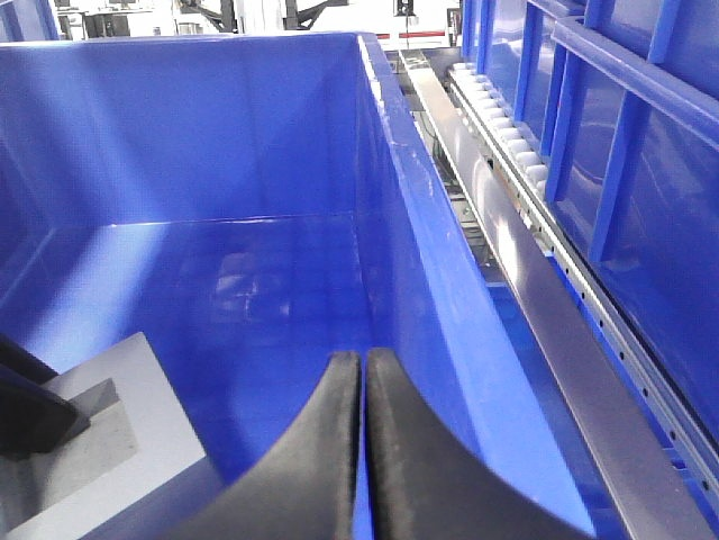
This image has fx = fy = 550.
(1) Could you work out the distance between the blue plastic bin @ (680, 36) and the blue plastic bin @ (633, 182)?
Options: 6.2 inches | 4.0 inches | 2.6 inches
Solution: 4.0 inches
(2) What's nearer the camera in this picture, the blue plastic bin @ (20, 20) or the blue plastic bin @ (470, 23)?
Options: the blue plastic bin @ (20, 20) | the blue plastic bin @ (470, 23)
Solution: the blue plastic bin @ (20, 20)
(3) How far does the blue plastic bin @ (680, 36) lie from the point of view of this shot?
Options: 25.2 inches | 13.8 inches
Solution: 13.8 inches
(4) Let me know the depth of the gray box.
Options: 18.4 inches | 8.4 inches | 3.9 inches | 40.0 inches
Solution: 8.4 inches
